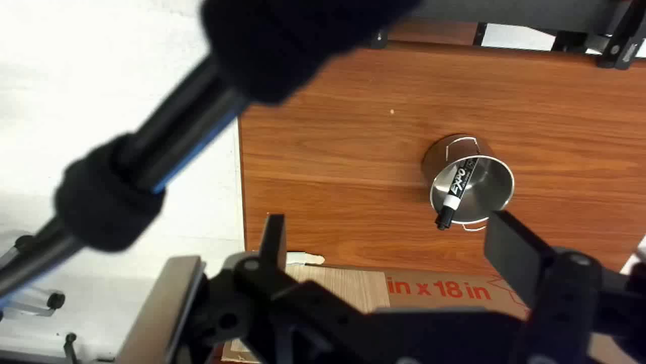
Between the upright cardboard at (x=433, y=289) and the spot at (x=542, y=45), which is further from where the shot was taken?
upright cardboard at (x=433, y=289)
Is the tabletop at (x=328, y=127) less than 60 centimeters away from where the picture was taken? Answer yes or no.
yes
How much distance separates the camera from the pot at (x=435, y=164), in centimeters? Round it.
46
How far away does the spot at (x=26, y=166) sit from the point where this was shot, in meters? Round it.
1.44
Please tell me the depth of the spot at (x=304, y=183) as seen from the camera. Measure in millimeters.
528
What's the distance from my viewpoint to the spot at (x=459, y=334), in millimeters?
87
